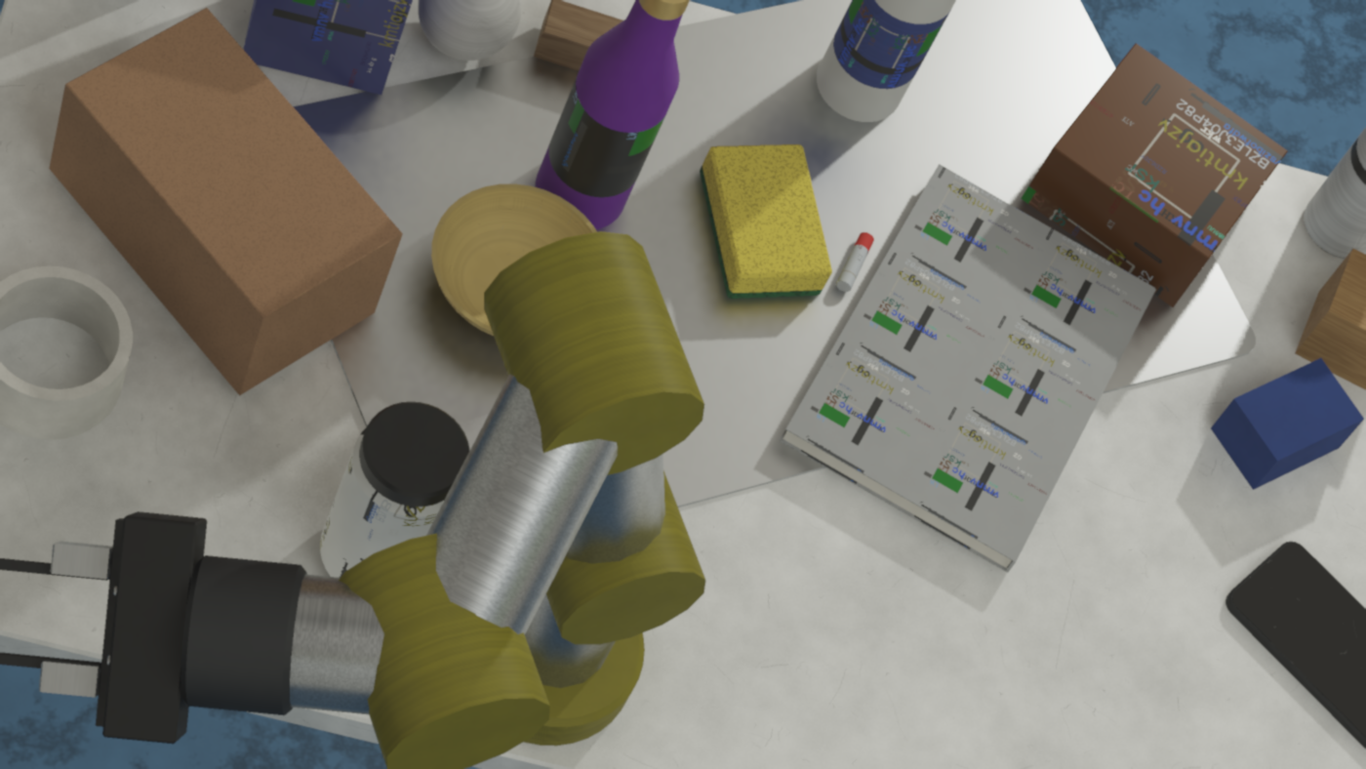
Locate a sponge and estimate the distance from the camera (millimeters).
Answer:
(765, 221), 2288 millimeters

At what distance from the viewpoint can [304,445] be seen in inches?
85.05

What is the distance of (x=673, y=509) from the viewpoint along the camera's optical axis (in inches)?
77.82

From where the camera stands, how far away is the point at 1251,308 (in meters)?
2.393

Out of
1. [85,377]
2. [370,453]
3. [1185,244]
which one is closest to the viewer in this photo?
[370,453]

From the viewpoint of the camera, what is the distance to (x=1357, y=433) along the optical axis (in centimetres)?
236.5

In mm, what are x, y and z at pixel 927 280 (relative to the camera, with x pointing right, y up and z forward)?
(158, 67, 2314)

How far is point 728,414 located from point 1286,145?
1.257 metres

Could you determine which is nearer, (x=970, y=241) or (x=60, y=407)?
(x=60, y=407)

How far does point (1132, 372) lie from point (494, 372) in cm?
42.9

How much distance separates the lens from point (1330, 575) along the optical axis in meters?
2.294

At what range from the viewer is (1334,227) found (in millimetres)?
2407

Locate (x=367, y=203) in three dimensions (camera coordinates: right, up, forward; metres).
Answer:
(-0.189, 0.108, 2.138)

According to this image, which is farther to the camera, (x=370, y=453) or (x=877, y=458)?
(x=877, y=458)

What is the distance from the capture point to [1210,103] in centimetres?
238.3

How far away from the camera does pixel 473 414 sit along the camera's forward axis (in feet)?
7.209

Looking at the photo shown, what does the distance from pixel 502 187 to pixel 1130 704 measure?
50.7 cm

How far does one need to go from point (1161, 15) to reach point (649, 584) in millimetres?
1591

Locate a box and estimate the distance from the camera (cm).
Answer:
(1153, 174), 234.1 cm
